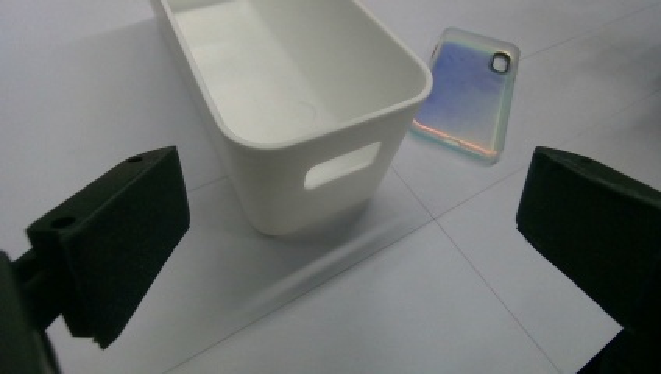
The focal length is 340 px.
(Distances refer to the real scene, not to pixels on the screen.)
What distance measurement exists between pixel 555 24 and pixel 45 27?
499 millimetres

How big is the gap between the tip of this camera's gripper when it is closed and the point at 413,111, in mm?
60

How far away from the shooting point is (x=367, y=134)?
146 mm

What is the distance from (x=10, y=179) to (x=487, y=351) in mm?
300

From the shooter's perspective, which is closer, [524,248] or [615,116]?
[524,248]

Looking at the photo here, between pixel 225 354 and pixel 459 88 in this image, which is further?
pixel 459 88

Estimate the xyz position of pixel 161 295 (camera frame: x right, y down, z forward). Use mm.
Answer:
(-91, 58, 181)

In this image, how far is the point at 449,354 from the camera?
0.177 meters

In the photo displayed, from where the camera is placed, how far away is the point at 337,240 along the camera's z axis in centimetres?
20.7

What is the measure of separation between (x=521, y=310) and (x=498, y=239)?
4.5 centimetres

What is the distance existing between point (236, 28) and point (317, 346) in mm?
279

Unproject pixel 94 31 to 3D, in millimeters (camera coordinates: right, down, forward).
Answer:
(-207, -136, 294)

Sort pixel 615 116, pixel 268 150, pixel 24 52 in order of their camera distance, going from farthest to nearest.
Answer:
pixel 615 116
pixel 24 52
pixel 268 150

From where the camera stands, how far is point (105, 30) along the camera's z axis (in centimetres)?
29.7

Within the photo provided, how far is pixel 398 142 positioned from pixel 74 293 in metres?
0.144

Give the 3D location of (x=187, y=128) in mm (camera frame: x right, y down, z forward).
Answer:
(-103, -43, 244)

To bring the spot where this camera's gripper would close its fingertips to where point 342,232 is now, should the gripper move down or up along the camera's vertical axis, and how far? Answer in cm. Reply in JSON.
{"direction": "down", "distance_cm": 3.3}

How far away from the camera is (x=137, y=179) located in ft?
0.230

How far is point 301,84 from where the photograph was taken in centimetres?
27.6

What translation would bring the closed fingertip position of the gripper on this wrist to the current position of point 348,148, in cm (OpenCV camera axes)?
(0.3, -1.2, 4.0)

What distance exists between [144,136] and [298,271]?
14.8 centimetres

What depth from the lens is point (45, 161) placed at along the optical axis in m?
0.219

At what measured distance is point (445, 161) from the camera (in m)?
0.248

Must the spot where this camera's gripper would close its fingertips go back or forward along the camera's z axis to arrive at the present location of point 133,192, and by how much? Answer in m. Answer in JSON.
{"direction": "back", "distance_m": 0.039}

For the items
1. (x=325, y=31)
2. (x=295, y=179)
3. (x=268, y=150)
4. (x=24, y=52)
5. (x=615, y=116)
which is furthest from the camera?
(x=615, y=116)

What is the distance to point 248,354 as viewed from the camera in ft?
0.555
